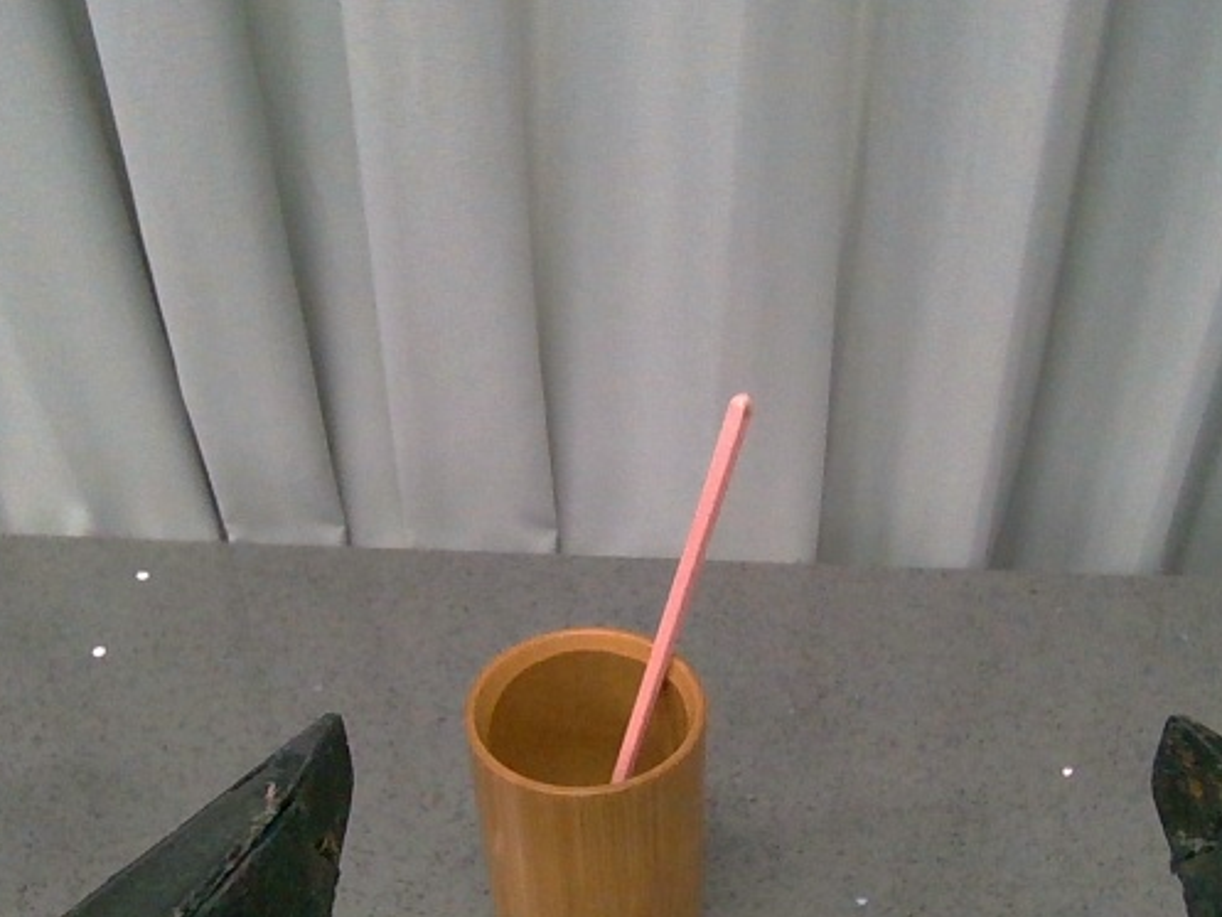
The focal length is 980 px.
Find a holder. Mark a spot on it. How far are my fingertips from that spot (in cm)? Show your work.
Where the fingertips would meet: pixel (729, 740), depth: about 10.0 cm
Holder: pixel (588, 834), depth: about 30.6 cm
Ahead = object depth - fingertip depth = 30.6 - 10.0 = 20.6 cm
Right of the fingertips: about -2.8 cm
Down from the fingertips: about 7.6 cm
Straight-line distance = sqrt(ahead^2 + right^2 + down^2) = sqrt(20.6^2 + (-2.8)^2 + 7.6^2) = 22.1 cm
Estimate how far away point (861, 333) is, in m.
0.597
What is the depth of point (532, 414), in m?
0.598
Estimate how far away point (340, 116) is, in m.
0.531
